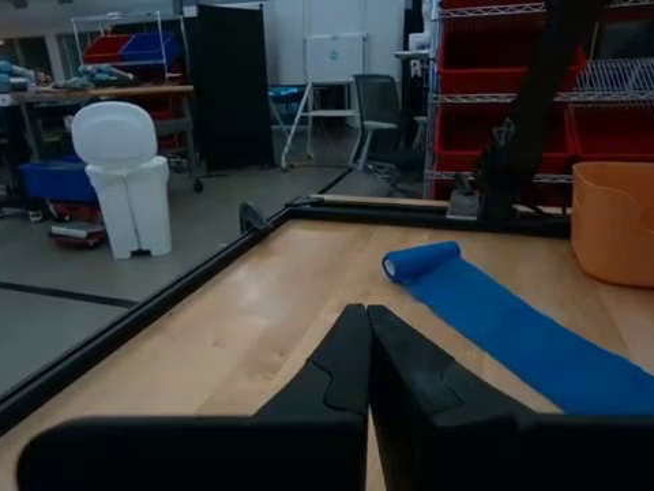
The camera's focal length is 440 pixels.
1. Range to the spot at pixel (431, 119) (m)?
1.98
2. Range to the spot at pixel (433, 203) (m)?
0.84
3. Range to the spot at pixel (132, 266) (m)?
2.56
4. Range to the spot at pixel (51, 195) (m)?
2.77
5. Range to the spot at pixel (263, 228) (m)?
0.71
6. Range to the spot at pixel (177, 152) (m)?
4.22
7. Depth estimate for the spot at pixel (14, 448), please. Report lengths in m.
0.32
